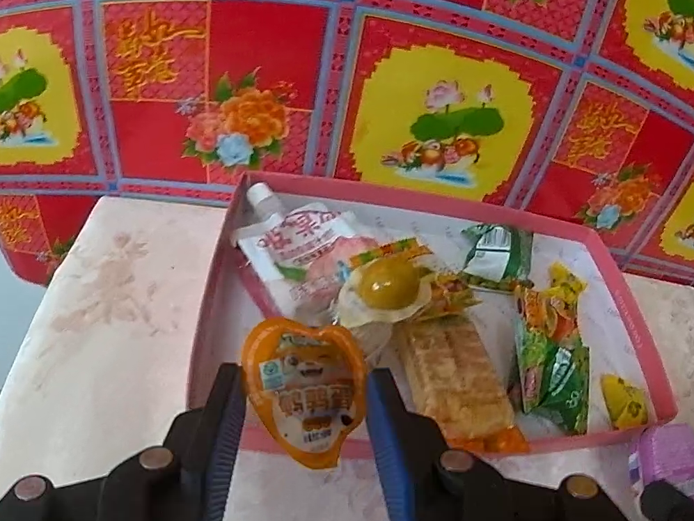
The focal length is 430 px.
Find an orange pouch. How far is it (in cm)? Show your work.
Location: (307, 391)
Edges: (298, 463), (306, 325)
Size in the image = √((306 - 298)² + (463 - 325)²) = 138 px
True size ≈ 4.1 cm
Depth = focal length × true size / size in the image = 430 × 4.1 / 138 = 12.8 cm
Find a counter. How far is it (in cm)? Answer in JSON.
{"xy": [124, 294], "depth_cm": 23.0}
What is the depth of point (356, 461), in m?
0.182
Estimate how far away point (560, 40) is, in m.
0.193
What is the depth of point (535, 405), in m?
0.190
